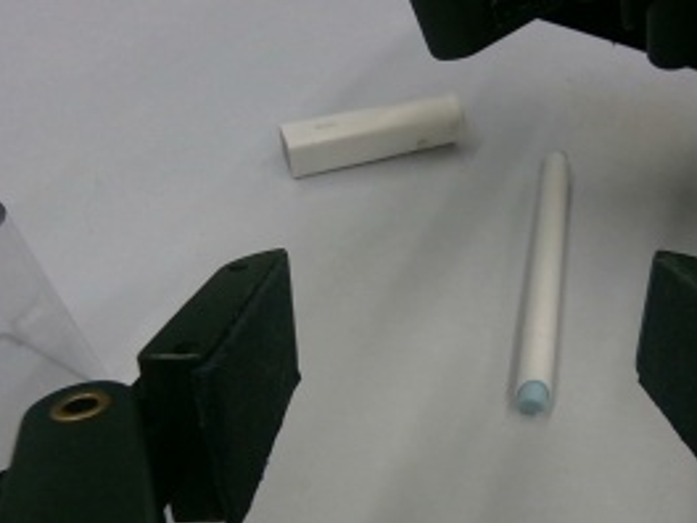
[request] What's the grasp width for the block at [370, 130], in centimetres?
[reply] About 2.3 centimetres.
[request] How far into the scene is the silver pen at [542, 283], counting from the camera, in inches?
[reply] About 9.4 inches.
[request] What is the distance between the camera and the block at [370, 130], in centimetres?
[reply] About 27.1 centimetres.
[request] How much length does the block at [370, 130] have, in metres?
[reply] About 0.090 metres.
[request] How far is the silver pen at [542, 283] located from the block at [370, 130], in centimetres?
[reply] About 11.0 centimetres.
